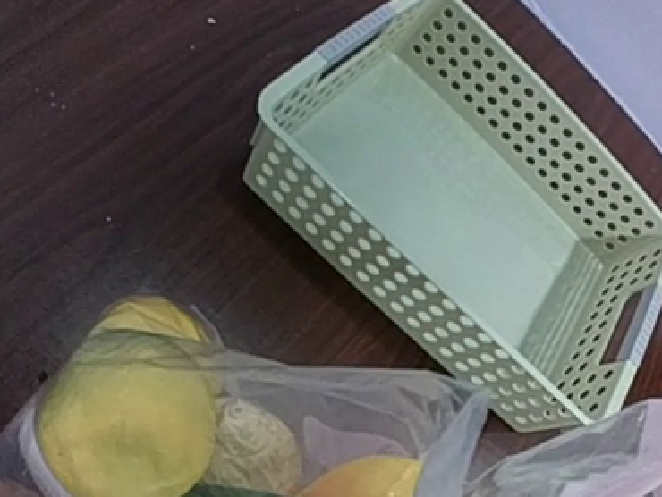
Question: From the camera, how far is the spot at (369, 34)?
Answer: The estimated depth of the spot at (369, 34) from the camera is 38.9 centimeters.

Question: dist the spot at (140, 6) to the spot at (126, 227)?
Answer: distance from the spot at (140, 6) to the spot at (126, 227) is roughly 18.3 centimeters

Question: Need depth of the spot at (636, 279) from the camera.
Answer: The z-distance from the camera to the spot at (636, 279) is 42.8 centimeters.

Question: checking depth order, the spot at (600, 90) or the spot at (140, 6) nearer the camera?
Answer: Checking the spot at (600, 90) against the spot at (140, 6), the one with less depth is the spot at (140, 6).

Question: The spot at (419, 109) — depth?
Answer: The camera sees the spot at (419, 109) at a depth of 48.1 centimeters.

Question: Between the spot at (40, 86) and the spot at (600, 90), how far is it?
Answer: The spot at (600, 90) and the spot at (40, 86) are 55.1 centimeters apart.

Question: In this picture, how far from the camera is the spot at (126, 227)?
Answer: The distance between the lens and the spot at (126, 227) is 36.3 centimeters.

Question: Any idea how far the spot at (369, 34) is from the spot at (419, 109)?
Answer: The actual distance between the spot at (369, 34) and the spot at (419, 109) is close to 10.8 centimeters.

